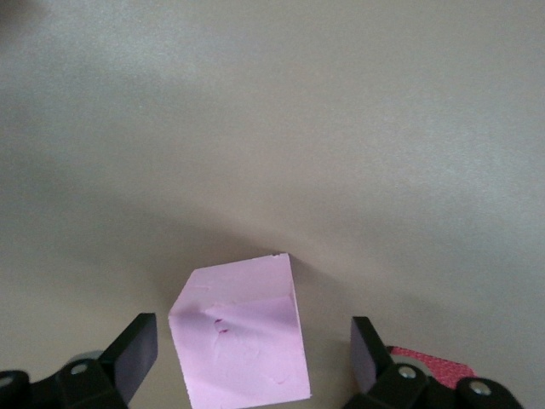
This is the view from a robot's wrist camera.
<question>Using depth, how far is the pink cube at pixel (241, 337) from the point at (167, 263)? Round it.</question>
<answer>about 9 cm</answer>
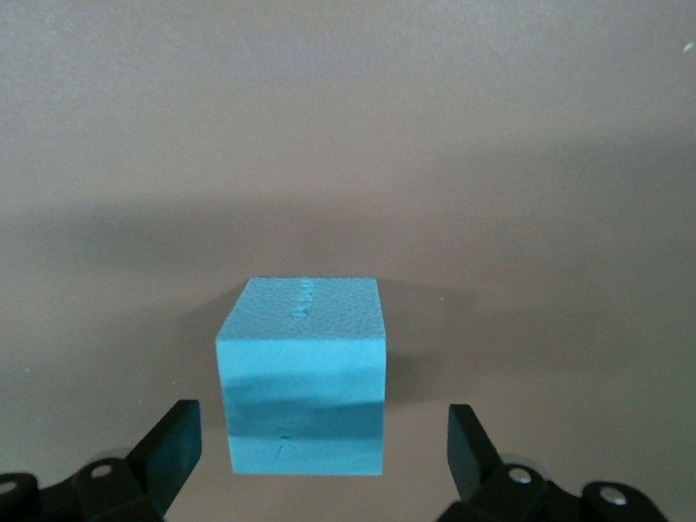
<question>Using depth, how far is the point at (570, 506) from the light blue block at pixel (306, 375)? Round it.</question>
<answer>about 8 cm</answer>
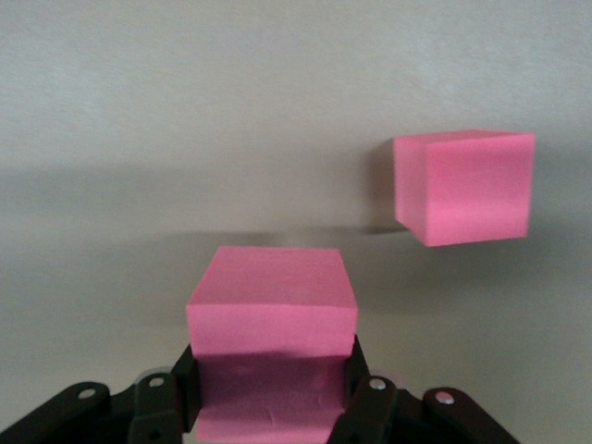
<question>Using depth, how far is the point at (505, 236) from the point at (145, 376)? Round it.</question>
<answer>about 20 cm</answer>
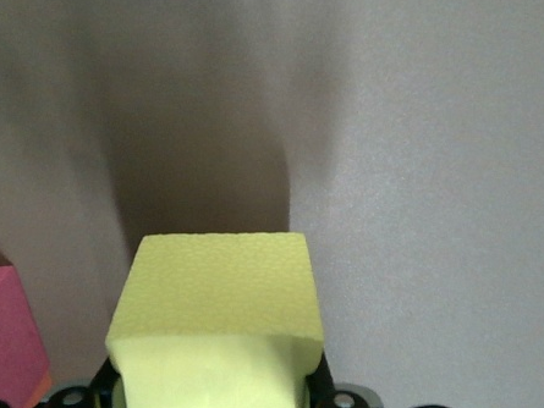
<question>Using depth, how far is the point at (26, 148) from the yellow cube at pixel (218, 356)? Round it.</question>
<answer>about 12 cm</answer>
